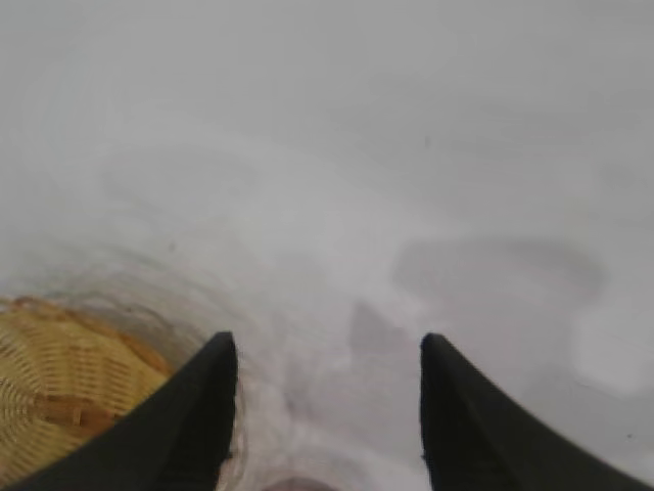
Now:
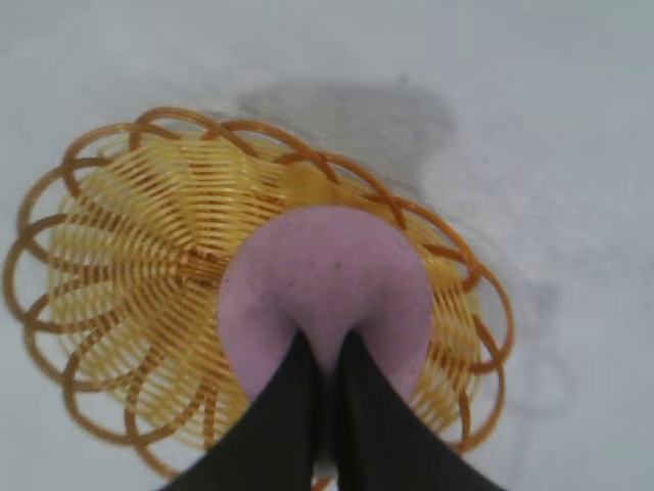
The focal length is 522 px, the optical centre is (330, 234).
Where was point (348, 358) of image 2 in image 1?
on the gripper
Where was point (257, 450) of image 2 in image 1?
on the gripper
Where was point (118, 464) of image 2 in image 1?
out of view
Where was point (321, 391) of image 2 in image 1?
on the gripper
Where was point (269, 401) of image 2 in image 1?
on the gripper
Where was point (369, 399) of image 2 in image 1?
on the gripper
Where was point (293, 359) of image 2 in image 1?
on the gripper
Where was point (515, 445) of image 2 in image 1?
out of view
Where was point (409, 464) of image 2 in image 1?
on the gripper
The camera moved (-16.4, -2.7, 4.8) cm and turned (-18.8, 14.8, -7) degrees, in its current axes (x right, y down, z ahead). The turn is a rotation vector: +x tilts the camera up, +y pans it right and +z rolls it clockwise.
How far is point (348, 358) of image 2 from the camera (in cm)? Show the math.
In image 1: it moves with the camera, so can't triangulate
Depth by eye ≈ 10.5 cm
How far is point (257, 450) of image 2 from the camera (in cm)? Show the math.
In image 1: it moves with the camera, so can't triangulate
Depth by eye ≈ 7.5 cm
